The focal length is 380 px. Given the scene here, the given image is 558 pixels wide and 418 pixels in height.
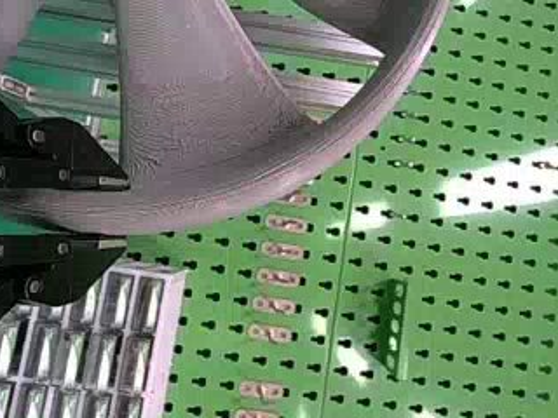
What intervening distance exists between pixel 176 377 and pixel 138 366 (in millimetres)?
186

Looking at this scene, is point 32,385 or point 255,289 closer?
point 32,385

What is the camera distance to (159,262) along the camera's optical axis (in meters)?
0.675

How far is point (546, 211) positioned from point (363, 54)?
677 millimetres

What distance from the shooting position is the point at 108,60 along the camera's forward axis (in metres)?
0.315

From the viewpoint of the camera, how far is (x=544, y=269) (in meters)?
0.739

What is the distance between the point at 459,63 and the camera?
768 millimetres

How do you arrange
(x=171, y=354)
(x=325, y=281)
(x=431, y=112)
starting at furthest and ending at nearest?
(x=431, y=112), (x=325, y=281), (x=171, y=354)

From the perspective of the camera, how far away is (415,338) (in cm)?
70.2

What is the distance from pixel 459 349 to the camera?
2.319ft

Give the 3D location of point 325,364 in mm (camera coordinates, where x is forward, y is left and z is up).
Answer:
(681, -84, -284)

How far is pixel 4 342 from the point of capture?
1.572 ft

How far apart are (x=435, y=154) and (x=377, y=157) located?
0.388 feet

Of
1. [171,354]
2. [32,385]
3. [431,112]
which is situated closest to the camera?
[32,385]

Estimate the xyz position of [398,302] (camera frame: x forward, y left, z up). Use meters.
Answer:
(0.661, -0.210, -0.165)

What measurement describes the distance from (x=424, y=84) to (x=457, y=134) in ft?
0.398

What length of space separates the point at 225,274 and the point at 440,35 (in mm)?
646

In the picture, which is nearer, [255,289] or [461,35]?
[255,289]

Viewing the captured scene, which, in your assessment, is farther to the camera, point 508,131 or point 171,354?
point 508,131

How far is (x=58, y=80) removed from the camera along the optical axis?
1.881ft

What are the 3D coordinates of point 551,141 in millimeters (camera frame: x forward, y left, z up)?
(770, -561, 138)

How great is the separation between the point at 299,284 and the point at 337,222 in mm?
137

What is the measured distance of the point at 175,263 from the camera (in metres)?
0.673
